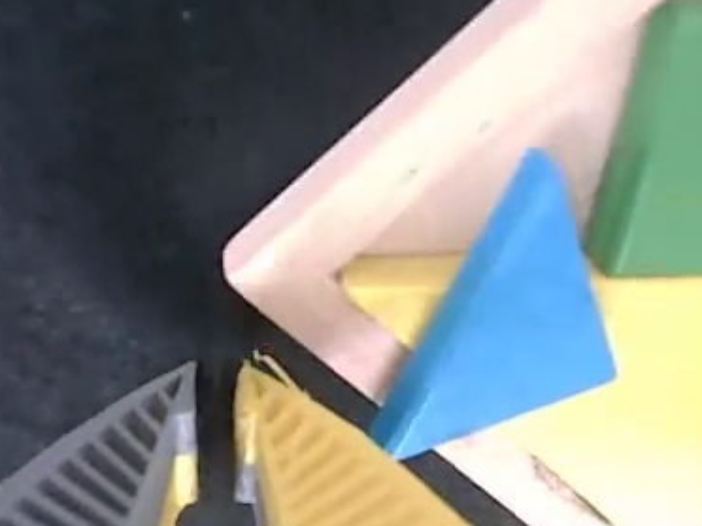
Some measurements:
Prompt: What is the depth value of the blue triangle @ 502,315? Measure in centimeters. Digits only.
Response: 11.4

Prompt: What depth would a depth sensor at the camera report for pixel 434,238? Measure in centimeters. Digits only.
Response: 11.8

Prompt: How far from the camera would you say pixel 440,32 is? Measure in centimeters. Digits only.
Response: 10.2

